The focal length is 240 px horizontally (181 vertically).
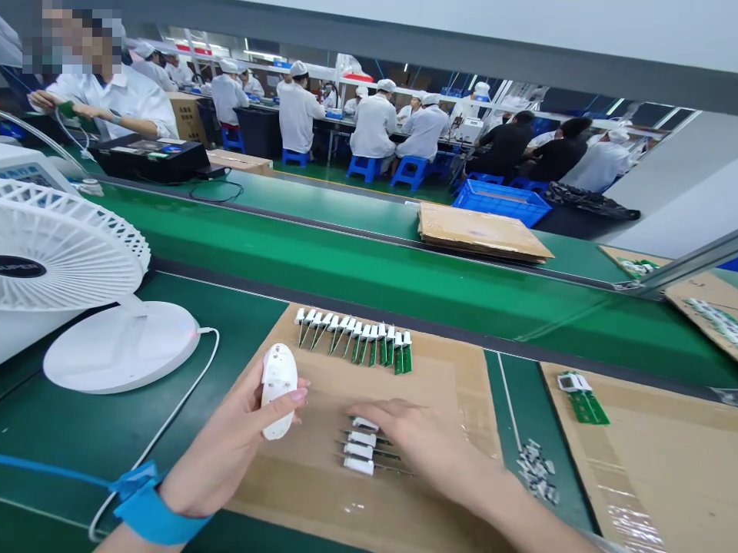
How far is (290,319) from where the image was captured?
40.5cm

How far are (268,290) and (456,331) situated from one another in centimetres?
37.6

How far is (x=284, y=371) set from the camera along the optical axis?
28.3 cm

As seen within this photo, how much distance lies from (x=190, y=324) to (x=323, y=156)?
460.3 cm

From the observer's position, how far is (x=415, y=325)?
17.67 inches

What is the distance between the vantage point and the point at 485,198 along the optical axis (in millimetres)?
1731

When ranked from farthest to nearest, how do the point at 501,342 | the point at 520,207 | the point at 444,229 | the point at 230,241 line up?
1. the point at 520,207
2. the point at 444,229
3. the point at 230,241
4. the point at 501,342

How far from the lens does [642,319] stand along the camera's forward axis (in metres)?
0.68

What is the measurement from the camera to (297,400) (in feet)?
0.73

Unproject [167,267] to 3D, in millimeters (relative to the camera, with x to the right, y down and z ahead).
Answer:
(-401, -23, 447)

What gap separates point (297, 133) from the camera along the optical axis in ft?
10.20

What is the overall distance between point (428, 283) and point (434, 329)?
0.557 feet

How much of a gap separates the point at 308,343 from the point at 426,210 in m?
0.67

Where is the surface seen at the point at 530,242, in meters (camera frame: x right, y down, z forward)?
(0.475, -0.133, 0.744)

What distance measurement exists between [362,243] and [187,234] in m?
0.44

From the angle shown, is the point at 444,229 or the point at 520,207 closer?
the point at 444,229

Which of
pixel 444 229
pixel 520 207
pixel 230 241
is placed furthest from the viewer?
pixel 520 207

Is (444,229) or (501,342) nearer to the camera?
(501,342)

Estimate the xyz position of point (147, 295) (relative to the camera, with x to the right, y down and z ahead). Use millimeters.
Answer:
(-414, 47, 418)

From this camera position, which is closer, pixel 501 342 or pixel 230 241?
pixel 501 342

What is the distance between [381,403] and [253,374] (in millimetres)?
150

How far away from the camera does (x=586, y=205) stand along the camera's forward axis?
65.30 inches

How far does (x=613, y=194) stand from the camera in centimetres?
207.3
